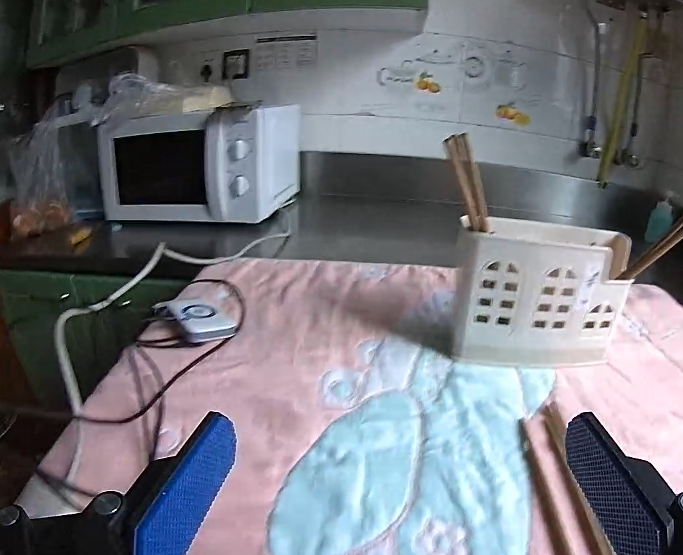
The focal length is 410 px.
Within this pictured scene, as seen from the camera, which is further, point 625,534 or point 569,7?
point 569,7

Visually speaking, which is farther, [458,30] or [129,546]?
[458,30]

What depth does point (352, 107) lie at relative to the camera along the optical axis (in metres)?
1.071

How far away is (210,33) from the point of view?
0.929 m

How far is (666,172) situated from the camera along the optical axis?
0.921m

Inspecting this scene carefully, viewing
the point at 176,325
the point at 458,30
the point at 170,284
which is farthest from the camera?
the point at 458,30

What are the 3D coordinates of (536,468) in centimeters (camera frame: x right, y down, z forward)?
(15.2, 15.4, 27.6)

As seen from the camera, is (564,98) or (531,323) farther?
(564,98)

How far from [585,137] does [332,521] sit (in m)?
1.178

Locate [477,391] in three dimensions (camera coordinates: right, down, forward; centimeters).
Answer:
(12.9, 11.0, 36.8)

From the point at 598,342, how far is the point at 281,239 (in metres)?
0.589

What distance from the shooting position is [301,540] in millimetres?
232

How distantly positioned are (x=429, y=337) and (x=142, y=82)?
850mm

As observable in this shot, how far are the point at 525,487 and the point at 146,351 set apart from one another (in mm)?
406

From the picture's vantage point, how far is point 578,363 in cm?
39.7

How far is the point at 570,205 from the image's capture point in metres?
1.061

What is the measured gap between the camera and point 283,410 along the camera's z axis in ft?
1.154

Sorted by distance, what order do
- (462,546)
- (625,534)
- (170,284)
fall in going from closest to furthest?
(625,534) < (462,546) < (170,284)

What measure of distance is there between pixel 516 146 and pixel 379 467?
1.026 meters

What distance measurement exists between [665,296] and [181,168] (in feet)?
3.237

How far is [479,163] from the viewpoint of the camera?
3.500 feet

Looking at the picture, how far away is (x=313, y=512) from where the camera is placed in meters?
0.254

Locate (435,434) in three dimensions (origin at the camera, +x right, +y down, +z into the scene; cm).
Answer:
(7.7, 13.3, 32.1)
